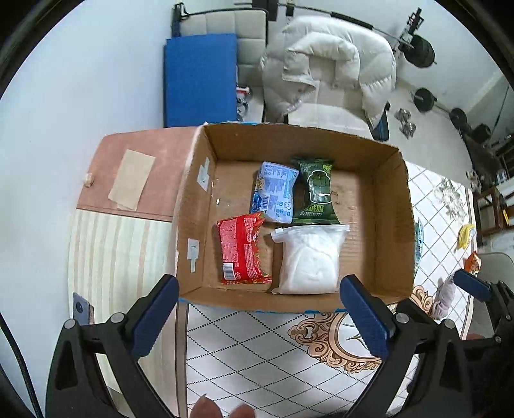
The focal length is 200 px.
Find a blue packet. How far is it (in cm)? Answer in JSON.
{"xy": [275, 180], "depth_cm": 31.7}
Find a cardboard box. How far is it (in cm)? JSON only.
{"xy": [370, 190], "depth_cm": 35.7}
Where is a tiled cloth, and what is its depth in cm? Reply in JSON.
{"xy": [295, 366], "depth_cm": 29.0}
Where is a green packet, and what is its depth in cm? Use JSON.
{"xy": [314, 170], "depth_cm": 31.7}
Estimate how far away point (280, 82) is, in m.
0.65
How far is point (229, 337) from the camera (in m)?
0.30
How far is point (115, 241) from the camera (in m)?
0.34
